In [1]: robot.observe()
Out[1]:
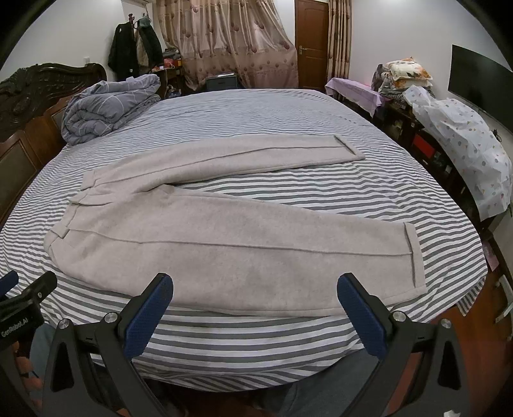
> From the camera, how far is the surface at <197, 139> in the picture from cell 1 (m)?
0.538 m
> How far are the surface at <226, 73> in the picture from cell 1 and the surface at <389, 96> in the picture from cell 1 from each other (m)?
2.422 m
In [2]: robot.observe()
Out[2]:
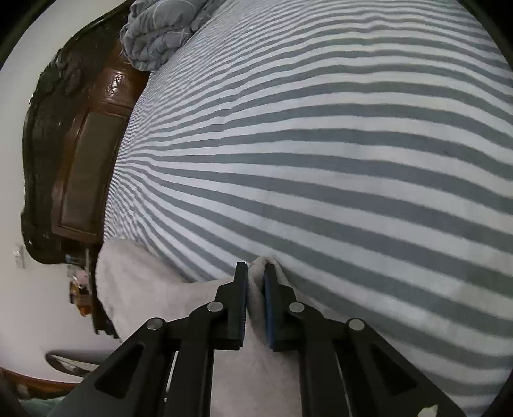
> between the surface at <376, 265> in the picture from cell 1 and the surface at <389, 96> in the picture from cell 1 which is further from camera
The surface at <389, 96> in the picture from cell 1
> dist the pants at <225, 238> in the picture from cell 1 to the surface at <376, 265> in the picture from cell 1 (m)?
0.218 m
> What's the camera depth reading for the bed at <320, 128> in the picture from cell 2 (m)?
0.109 m
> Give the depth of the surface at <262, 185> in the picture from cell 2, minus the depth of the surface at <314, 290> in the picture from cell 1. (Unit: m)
-0.078 m
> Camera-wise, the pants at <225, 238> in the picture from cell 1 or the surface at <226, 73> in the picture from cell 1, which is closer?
The pants at <225, 238> in the picture from cell 1
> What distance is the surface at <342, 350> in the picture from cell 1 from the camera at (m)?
0.174 m
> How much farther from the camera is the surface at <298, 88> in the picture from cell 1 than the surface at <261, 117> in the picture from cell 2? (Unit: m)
2.643 m
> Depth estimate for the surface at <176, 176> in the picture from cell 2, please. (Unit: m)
0.235 m
